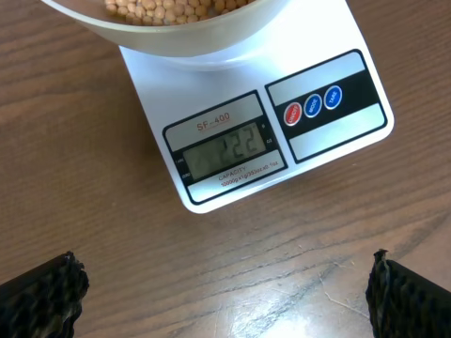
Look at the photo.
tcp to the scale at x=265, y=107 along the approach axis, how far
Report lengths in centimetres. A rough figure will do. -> around 13 centimeters
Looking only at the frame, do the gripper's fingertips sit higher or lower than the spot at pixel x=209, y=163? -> lower
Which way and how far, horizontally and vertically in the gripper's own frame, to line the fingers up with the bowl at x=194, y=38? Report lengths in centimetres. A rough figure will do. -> 1 centimeter left, then 6 centimeters up
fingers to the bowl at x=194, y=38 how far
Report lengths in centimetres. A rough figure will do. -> around 10 centimeters
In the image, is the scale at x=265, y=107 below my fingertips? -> no
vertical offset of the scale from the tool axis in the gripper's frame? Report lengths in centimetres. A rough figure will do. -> 2 centimeters up
